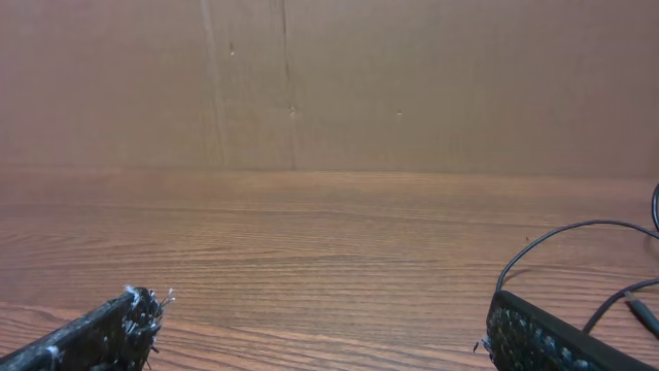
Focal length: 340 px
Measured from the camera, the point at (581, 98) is 52.6 cm away.
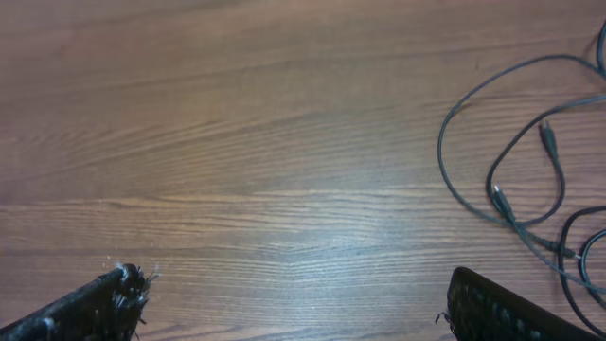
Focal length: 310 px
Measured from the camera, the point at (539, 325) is 6.2 cm away.
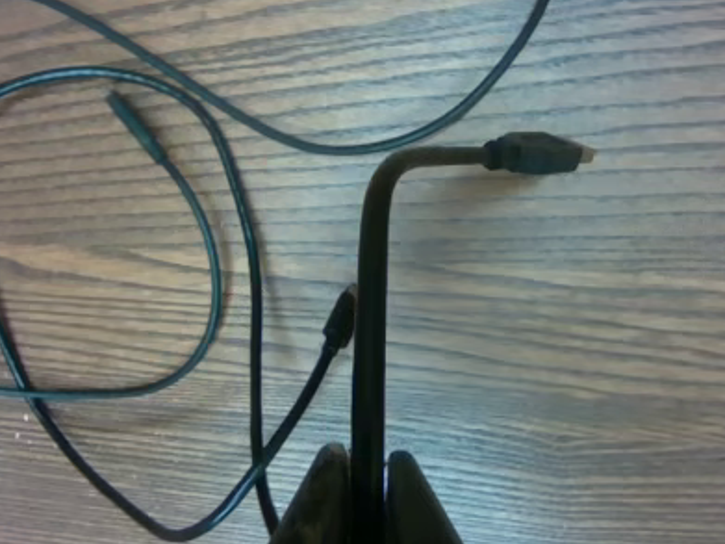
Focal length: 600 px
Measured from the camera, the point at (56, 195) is 27.5 cm away.
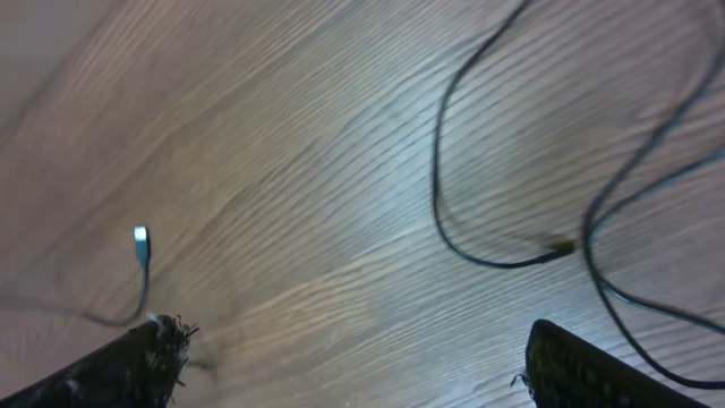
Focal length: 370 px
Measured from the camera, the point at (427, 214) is 34.2 cm away.
